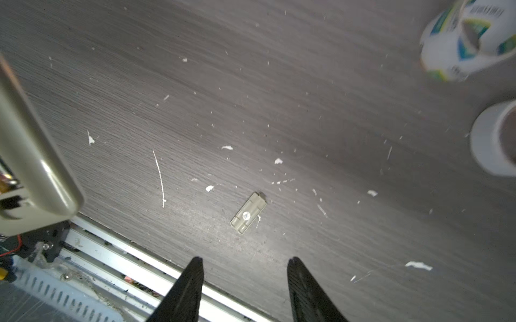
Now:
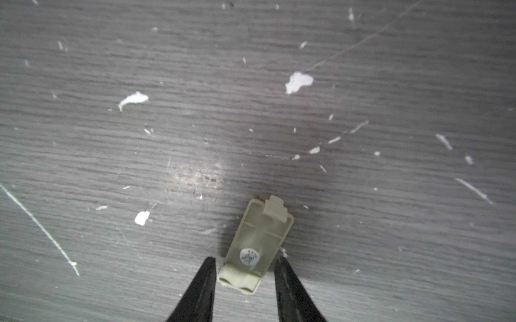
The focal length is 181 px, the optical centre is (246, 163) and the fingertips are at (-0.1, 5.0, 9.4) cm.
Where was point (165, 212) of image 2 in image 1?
[220, 188]
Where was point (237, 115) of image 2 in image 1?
[258, 164]
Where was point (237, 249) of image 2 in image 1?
[242, 211]
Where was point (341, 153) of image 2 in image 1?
[286, 186]
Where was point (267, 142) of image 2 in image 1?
[265, 175]
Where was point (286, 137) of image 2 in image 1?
[271, 175]
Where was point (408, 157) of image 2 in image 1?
[304, 193]
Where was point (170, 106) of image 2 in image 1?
[238, 154]
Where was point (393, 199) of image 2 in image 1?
[299, 207]
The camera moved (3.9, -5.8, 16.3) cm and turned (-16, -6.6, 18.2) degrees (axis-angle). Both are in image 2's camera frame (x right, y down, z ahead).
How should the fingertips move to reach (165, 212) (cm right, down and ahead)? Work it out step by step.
Same point in image 1: (220, 188)
Lens distortion: small
With the camera's turn undone = (220, 188) rotated by (16, 6.6, -18.2) degrees = (242, 141)
Disparity in x = 242 − 165 = 77 px
Pixels from centre = 242 − 246 = -4 px
Depth = (focal length × move right − pixels from centre × move ahead) ÷ disparity = (181 × 3.9 − (-4) × 16.3) ÷ 77 = (705.9 − (-65.2)) ÷ 77 = 771.1 ÷ 77 = 10.0 cm
Right of the camera ≈ -4.4 cm
Down from the camera ≈ 2.5 cm
Offset = (right, down, depth) − fingertips = (-4.4, 2.5, 10.0) − (-0.1, 5.0, 9.4) = (-4.3, -2.5, 0.6) cm
If I closed now, would that point be between the fingertips? no
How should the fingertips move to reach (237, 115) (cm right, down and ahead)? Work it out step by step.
Same point in image 1: (258, 164)
Lens distortion: small
With the camera's turn undone = (258, 164) rotated by (16, 6.6, -18.2) degrees = (271, 105)
Disparity in x = 271 − 237 = 34 px
Pixels from centre = 271 − 246 = 25 px
Depth = (focal length × move right − pixels from centre × move ahead) ÷ disparity = (181 × 3.9 − 25 × 16.3) ÷ 34 = (705.9 − 407.5) ÷ 34 = 298.4 ÷ 34 = 8.8 cm
Right of the camera = (x − centre x) × depth ÷ focal length = (237 − 246) × 8.8 ÷ 181 = -0.4 cm
Down from the camera = (y − centre y) × depth ÷ focal length = (115 − 163) × 8.8 ÷ 181 = -2.3 cm
Offset = (right, down, depth) − fingertips = (-0.4, -2.3, 8.8) − (-0.1, 5.0, 9.4) = (-0.3, -7.3, -0.6) cm
If I closed now, would that point be between the fingertips? no
